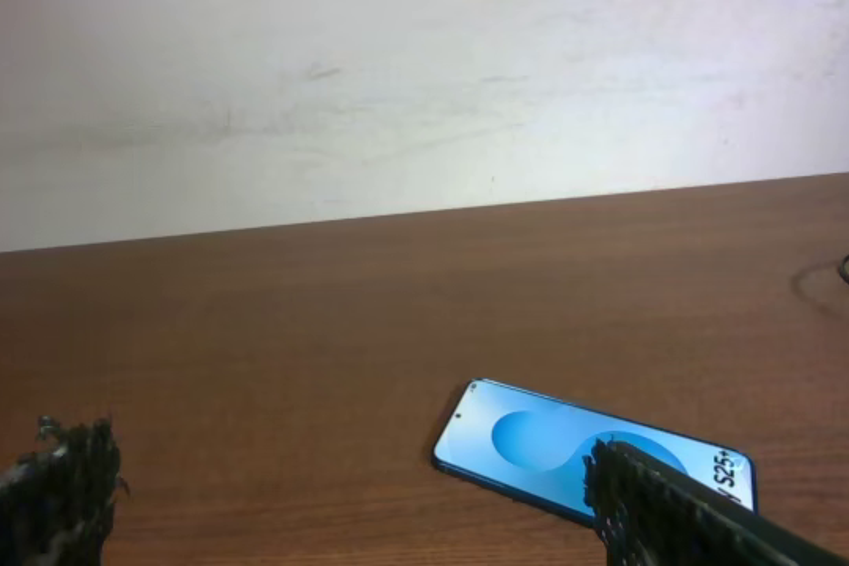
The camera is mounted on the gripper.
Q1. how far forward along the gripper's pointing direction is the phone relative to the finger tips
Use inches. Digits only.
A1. 6.4

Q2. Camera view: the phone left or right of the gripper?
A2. right

